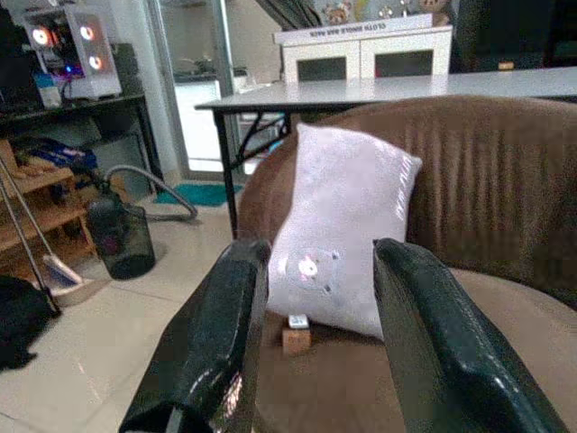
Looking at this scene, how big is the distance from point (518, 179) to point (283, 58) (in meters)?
1.23

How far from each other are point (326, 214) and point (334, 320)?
17.6cm

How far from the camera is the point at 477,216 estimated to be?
2.526 ft

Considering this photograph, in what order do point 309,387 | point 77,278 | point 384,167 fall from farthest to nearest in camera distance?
point 77,278
point 384,167
point 309,387

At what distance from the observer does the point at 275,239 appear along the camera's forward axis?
0.72 m

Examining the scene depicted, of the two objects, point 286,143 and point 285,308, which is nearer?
point 285,308

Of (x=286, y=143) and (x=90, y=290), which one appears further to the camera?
(x=90, y=290)

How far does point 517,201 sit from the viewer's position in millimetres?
733

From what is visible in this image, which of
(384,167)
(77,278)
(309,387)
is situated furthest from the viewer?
(77,278)

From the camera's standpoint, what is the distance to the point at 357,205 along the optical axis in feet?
2.09

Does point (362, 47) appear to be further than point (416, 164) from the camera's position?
Yes

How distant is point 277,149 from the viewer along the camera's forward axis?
840 mm

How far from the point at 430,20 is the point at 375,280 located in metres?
1.59

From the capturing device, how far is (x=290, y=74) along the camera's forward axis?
167.2 centimetres

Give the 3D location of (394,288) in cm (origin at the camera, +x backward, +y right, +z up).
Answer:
(-8.1, 2.3, -1.6)

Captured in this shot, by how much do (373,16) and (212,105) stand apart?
0.96m

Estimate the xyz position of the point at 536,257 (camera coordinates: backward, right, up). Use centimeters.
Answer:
(-72.5, 48.4, -8.1)

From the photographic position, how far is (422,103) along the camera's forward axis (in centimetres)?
86.1

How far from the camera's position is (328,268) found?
0.58m

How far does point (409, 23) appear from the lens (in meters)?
1.43

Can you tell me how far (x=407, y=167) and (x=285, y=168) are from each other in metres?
0.25

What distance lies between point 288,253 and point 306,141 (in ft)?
0.87

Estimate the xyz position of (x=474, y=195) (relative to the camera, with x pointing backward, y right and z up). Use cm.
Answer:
(-77.0, 38.3, 4.5)
